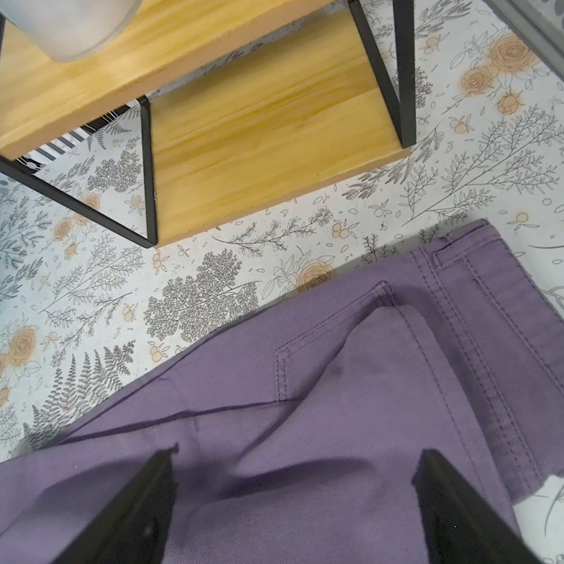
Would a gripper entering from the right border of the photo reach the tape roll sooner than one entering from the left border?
No.
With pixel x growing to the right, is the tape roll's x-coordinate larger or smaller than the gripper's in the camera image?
Smaller.
